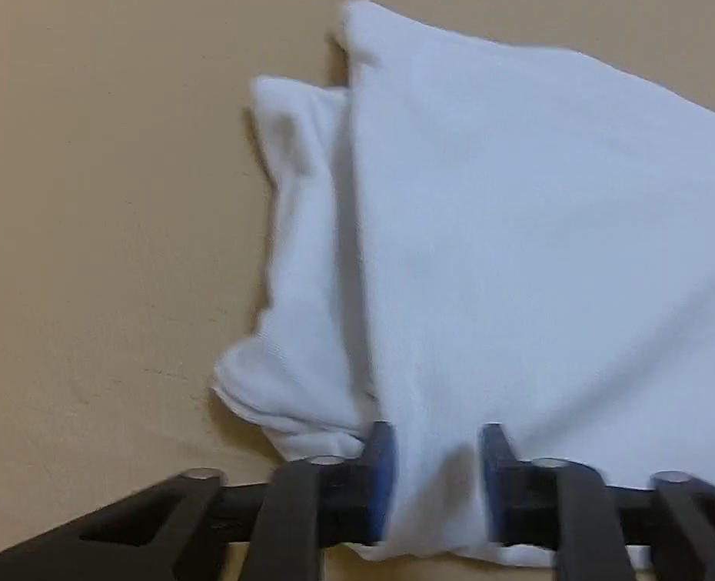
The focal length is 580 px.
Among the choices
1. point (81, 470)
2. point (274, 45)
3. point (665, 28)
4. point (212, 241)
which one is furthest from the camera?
point (665, 28)

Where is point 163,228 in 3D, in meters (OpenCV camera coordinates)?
(-0.098, -0.031, 0.275)

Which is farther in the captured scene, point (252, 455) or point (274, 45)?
point (274, 45)

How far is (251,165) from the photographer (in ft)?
0.97

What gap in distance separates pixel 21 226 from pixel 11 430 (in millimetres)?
104

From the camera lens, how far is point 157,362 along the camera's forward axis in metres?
0.25

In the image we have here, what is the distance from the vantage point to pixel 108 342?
0.822 ft

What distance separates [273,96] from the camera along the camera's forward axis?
0.27 metres

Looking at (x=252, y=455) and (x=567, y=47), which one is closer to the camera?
(x=252, y=455)

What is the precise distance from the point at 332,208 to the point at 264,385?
0.259 feet

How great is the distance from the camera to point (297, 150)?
9.95 inches

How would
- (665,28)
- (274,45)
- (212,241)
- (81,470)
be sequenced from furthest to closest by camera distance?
(665,28) → (274,45) → (212,241) → (81,470)

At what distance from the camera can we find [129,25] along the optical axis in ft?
1.06

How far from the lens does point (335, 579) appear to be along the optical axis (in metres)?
0.21

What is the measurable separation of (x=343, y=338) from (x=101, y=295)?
0.13m

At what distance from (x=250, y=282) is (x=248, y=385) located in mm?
79

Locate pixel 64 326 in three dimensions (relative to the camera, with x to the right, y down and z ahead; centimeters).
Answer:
(-14.1, 1.6, 25.0)

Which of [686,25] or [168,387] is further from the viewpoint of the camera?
[686,25]

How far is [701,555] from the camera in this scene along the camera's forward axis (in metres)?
0.06

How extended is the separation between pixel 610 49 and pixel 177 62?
1.026ft

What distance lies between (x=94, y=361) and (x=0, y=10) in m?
0.28

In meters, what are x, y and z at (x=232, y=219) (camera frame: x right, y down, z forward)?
(-0.063, -0.035, 0.282)

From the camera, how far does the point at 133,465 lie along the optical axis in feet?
0.76
